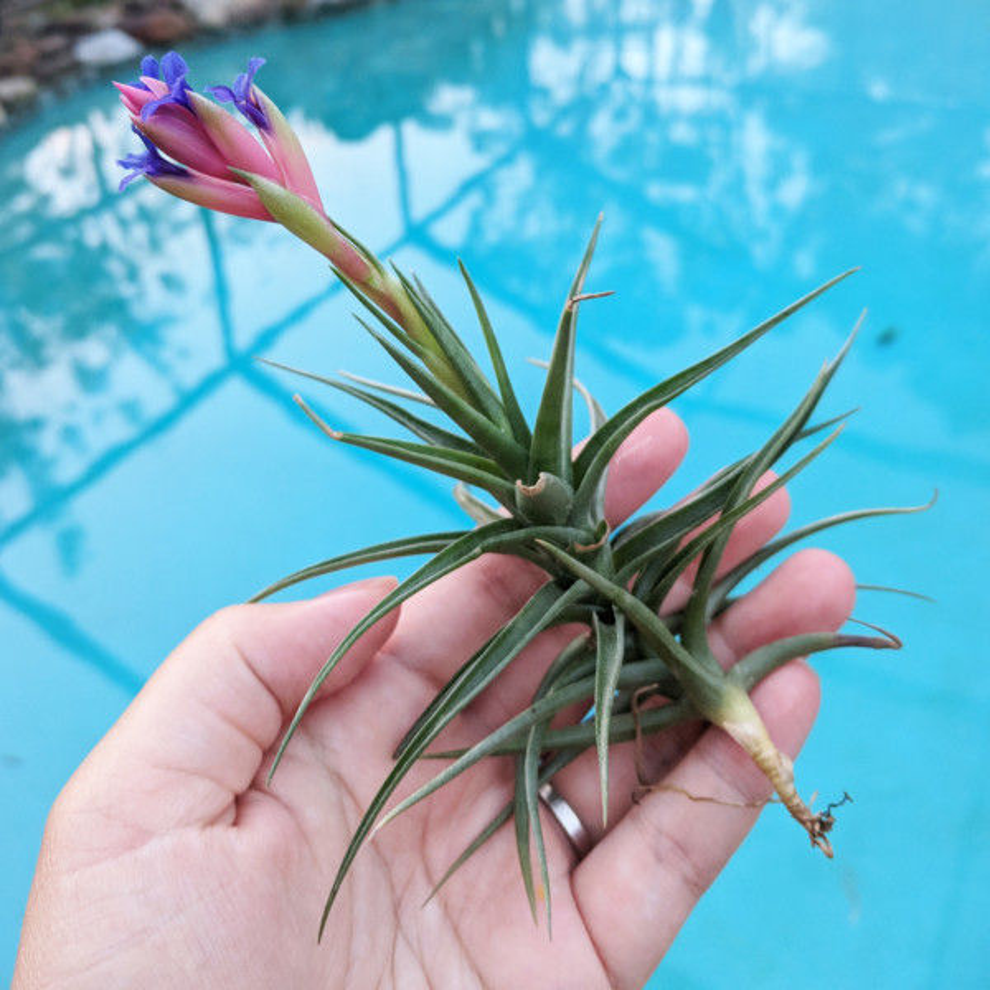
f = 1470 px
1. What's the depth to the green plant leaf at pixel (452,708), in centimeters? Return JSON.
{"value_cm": 23.8}
